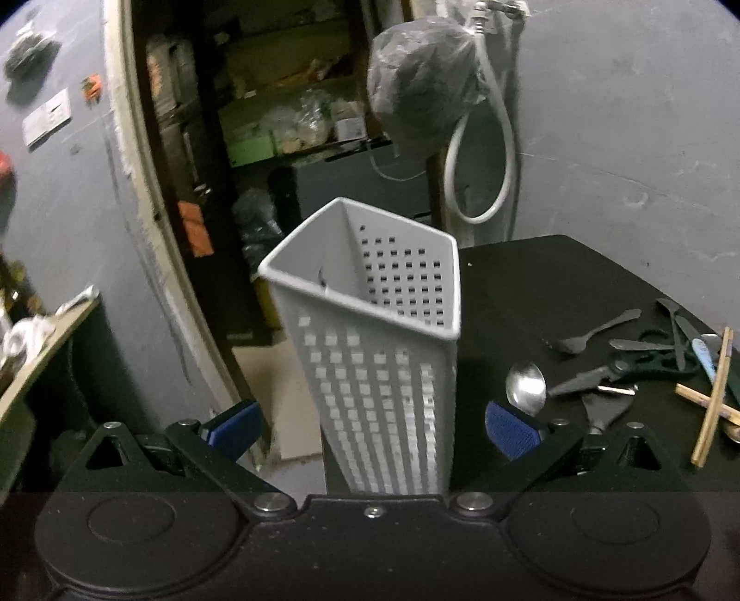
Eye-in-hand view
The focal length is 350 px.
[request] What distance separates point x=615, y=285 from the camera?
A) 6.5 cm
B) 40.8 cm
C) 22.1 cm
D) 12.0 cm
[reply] B) 40.8 cm
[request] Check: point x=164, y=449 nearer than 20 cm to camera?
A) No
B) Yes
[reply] B) Yes
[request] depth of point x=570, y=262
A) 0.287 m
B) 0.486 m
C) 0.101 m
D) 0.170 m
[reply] B) 0.486 m
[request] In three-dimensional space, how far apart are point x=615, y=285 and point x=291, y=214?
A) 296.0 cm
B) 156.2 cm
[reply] B) 156.2 cm
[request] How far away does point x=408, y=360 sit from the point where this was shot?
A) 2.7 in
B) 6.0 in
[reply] B) 6.0 in
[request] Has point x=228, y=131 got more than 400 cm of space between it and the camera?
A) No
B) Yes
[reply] A) No
